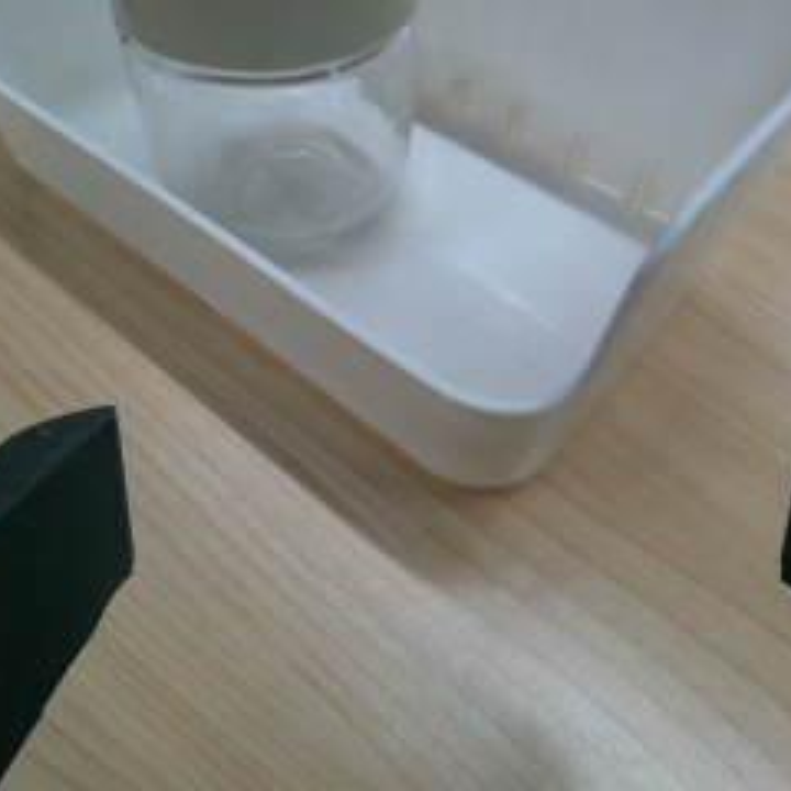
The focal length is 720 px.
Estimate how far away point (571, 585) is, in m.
0.172
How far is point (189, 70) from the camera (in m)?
0.168
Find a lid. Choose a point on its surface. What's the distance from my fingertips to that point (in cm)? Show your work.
Where the fingertips would meet: at (447, 436), depth ≈ 11.2 cm
Lid: at (235, 37), depth ≈ 15.8 cm
Ahead = object depth - fingertip depth = 15.8 - 11.2 = 4.6 cm
Right of the fingertips ≈ -4.3 cm
Down from the fingertips ≈ -8.6 cm
Straight-line distance = √(ahead² + right² + down²) = √(4.6² + (-4.3)² + (-8.6)²) = 10.7 cm
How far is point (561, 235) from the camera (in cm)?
23.9
